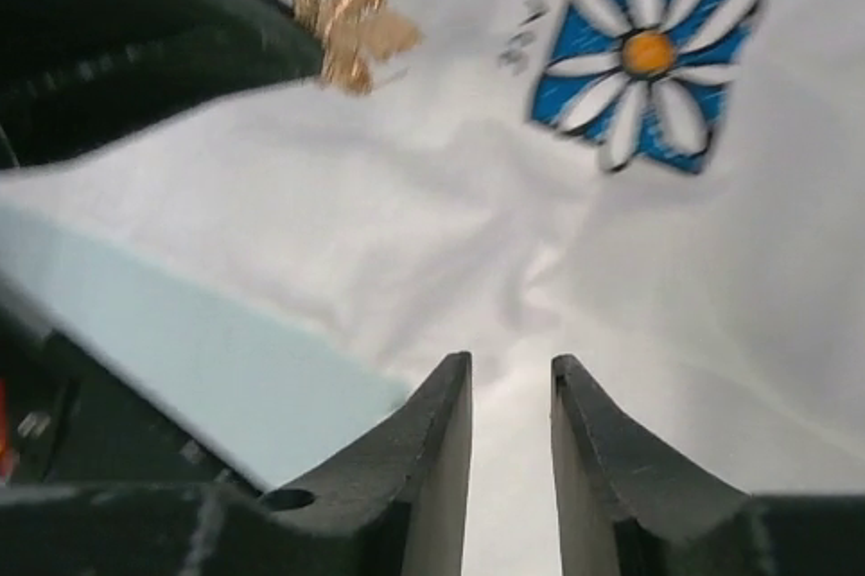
Measuring sideways from the garment at (837, 309), which edge of the frame, left or right, could a ruler reach in the shortest distance?
right
Which side should I shove the garment at (837, 309) from, right or left, so it slides out of the frame across the closer side edge?
left
